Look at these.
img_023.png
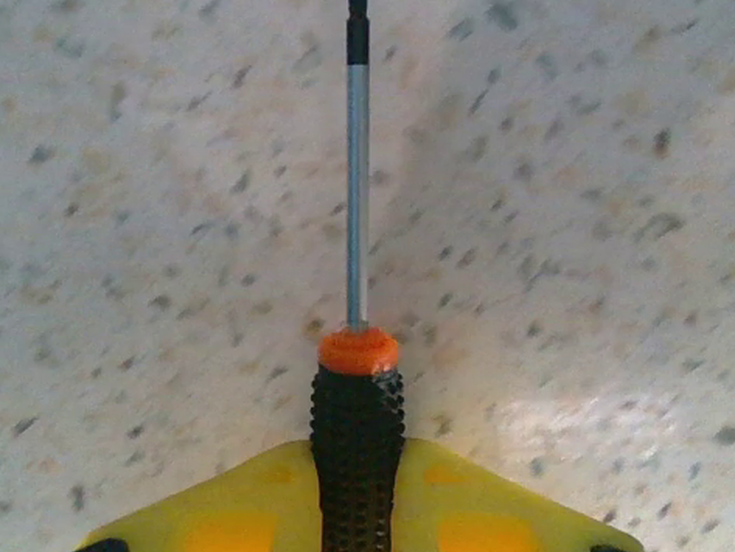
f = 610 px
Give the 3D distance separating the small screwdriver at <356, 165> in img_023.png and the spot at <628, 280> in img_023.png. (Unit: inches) 1.8 inches
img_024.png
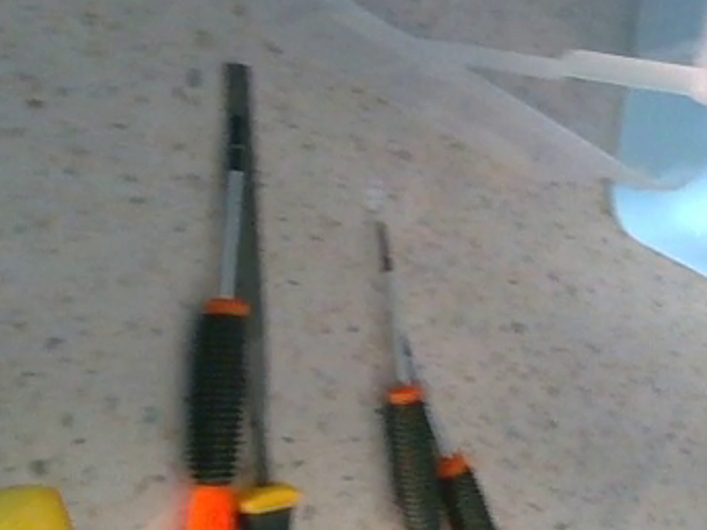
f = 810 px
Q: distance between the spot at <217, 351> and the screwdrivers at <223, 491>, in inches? 1.4 inches
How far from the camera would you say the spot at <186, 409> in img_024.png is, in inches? 8.5 inches
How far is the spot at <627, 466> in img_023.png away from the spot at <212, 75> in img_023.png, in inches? 3.4 inches
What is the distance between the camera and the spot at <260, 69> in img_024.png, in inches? 9.2 inches
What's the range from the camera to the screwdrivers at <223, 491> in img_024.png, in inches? 8.2 inches
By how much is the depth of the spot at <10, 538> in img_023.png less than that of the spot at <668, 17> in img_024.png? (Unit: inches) 8.9 inches
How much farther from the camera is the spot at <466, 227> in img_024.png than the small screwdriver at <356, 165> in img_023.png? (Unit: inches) 7.4 inches
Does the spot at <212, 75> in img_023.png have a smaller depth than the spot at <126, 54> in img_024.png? Yes
